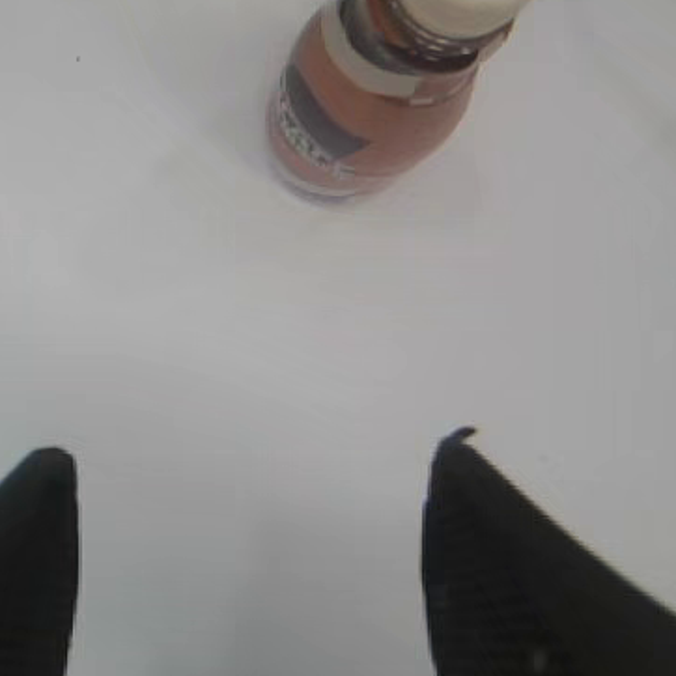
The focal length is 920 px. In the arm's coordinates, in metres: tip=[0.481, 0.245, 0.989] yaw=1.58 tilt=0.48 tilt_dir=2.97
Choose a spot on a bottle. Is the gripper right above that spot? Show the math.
Bottle: at (378, 77)
Where the gripper would land: (188, 416)
Gap right in the picture ≈ 0.045 m
Gap up in the picture ≈ 0.096 m
Picture right, in the arm's axes = (cos(yaw), sin(yaw)) = (cos(1.58), sin(1.58)) = (-0.009, 1.000)
Picture up, in the arm's axes = (-sin(yaw), cos(yaw)) = (-1.000, -0.009)
Move = gap right * picture right + gap up * picture up = 0.045 * (-0.009, 1.000) + 0.096 * (-1.000, -0.009) = (-0.096, 0.044) m
Target = tip + move = (0.481, 0.245) + (-0.096, 0.044) = (0.385, 0.289) m
Distance to move = sqrt((-0.096)^2 + 0.044^2) = 0.106 m
Lined up (within 0.02 m)? 0.106 >= 0.02, so no
